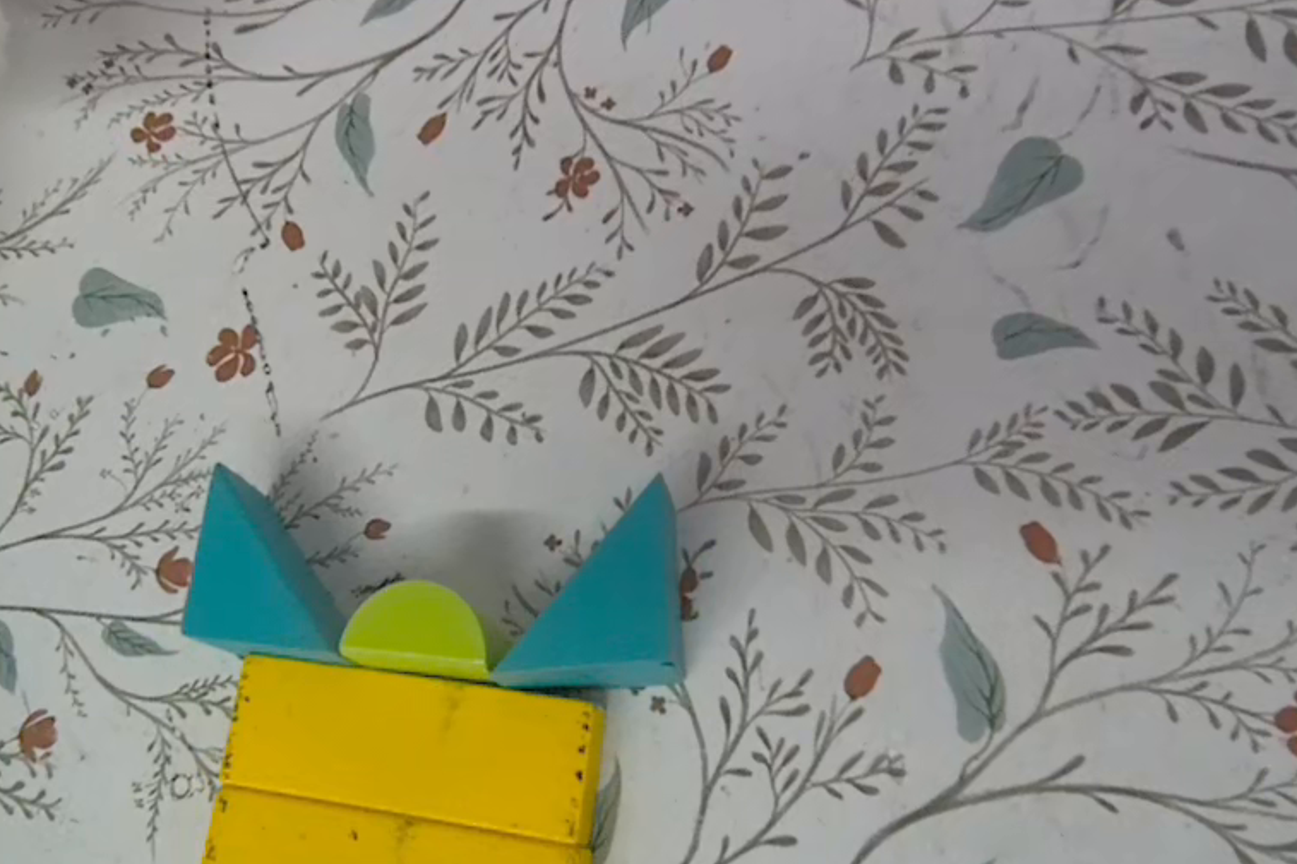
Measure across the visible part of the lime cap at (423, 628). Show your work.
Actual span ≈ 3.3 cm
Edges: (347, 620), (485, 635)
Apparent span = sqrt((485 - 347)^2 + (635 - 620)^2) = 139 px
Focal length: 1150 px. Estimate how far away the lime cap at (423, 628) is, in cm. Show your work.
Distance from the camera = focal length * actual span / apparent span = 1150 * 3.3 / 139 = 27.3 cm
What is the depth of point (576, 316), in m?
0.312
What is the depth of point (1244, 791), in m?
0.243
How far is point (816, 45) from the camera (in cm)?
32.0
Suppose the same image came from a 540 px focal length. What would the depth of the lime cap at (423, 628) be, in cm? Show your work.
Distance from the camera = focal length * actual span / apparent span = 540 * 3.3 / 139 = 12.8 cm
